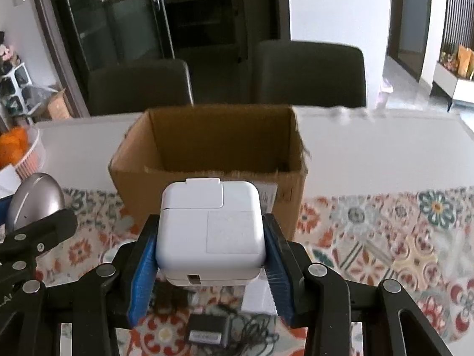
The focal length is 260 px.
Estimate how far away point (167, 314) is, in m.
0.300
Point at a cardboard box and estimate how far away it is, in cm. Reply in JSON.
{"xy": [254, 144], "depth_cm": 41.5}
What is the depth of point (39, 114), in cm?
160.1
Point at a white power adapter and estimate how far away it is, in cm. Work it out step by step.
Position in the image: (210, 232)
Edges: (158, 232), (263, 231)
Apparent size = √((263 - 158)² + (232 - 231)²) = 105 px
Physical size ≈ 4.3 cm
Distance = focal length · physical size / apparent size = 260 · 4.3 / 105 = 10.6 cm
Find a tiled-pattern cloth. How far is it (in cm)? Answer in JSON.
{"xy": [421, 239], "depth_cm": 30.6}
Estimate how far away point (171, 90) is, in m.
0.729
